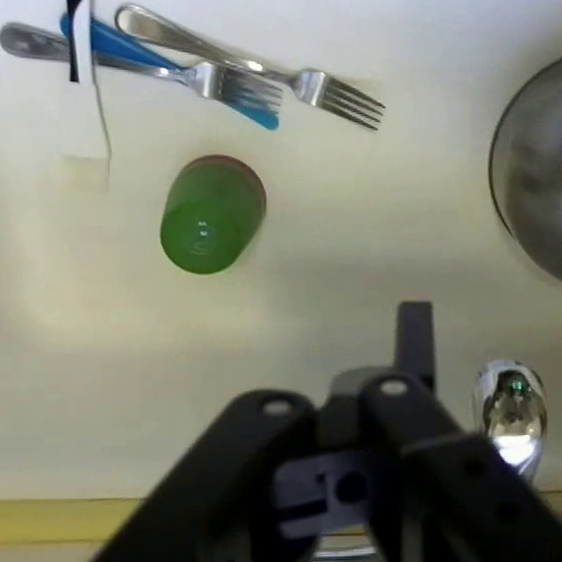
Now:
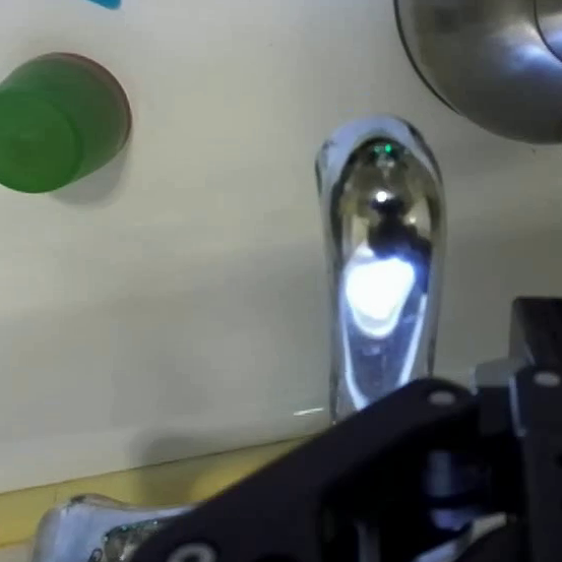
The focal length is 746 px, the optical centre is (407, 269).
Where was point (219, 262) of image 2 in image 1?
[309, 332]
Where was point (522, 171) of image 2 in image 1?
out of view
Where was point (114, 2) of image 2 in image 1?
[273, 125]
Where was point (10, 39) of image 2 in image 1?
[188, 140]
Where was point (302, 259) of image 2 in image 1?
[376, 340]
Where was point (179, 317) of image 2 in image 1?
[272, 373]
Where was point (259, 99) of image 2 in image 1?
[369, 212]
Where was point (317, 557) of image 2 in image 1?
on the gripper
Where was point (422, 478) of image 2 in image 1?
on the gripper
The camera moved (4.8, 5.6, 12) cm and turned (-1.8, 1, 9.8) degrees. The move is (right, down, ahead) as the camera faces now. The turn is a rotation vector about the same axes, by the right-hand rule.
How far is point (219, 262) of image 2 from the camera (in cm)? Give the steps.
Same point in image 1: (309, 332)
Lens distortion: small
Corrected for the turn = (309, 332) rotated by (1.8, -1, -9.8) degrees = (306, 326)
Shift in x = 306 - 219 = 87 px
Pixels from centre = 306 - 407 = -101 px
Depth = (focal length * move right - pixels from centre * move ahead) / shift = (746 * 4.8 - (-101) * 12) / 87 = (3580.8 - (-1212)) / 87 = 4792.8 / 87 = 55.1 cm
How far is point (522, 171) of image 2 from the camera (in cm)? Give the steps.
Same point in image 1: out of view, so can't triangulate
Estimated depth: about 55.7 cm
